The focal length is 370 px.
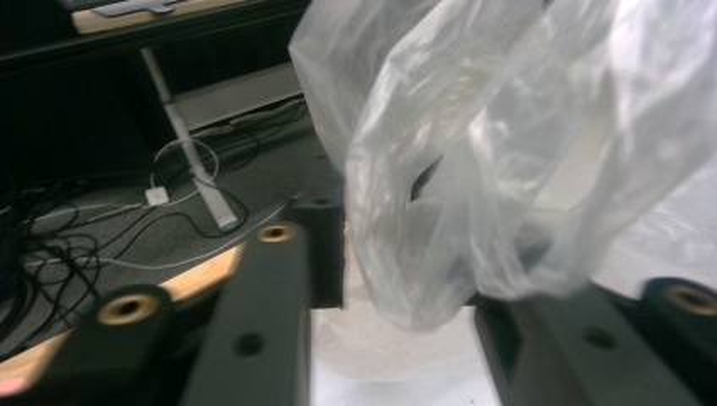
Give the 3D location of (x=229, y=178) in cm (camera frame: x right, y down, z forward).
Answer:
(-56.4, -11.0, 159.0)

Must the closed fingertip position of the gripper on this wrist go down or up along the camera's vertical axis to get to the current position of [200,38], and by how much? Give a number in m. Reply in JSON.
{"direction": "up", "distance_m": 0.590}

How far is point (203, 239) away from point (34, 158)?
30.37 inches

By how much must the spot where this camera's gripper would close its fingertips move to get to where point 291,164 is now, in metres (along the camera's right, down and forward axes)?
(-0.309, -0.171, 1.549)

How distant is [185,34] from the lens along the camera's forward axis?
801 millimetres

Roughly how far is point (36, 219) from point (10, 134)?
1.152 ft

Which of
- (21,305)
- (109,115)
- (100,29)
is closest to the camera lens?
(100,29)

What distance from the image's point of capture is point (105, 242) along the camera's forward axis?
1349mm

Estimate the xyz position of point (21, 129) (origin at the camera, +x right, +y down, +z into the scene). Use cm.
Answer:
(-123.5, -27.2, 133.2)

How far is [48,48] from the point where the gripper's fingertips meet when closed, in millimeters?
867

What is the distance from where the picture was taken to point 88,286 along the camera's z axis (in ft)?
3.93

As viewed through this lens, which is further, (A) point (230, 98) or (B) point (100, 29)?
(A) point (230, 98)

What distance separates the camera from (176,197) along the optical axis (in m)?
1.52

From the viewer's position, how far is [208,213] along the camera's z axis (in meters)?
1.43

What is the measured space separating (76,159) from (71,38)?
944 mm

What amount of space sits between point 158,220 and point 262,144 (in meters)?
0.60

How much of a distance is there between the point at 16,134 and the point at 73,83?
0.33 m

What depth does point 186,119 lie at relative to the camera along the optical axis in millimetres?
1421

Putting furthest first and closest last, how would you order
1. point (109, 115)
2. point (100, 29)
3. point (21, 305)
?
point (109, 115), point (21, 305), point (100, 29)

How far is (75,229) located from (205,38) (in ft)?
2.94

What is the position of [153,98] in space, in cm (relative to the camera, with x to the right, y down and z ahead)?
(-75.4, -38.4, 133.5)

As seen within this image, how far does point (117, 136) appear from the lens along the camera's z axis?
1.40 meters

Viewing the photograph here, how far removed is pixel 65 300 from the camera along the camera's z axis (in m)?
1.16

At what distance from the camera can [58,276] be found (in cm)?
123.4

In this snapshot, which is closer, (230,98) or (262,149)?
(230,98)

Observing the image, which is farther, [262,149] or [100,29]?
[262,149]
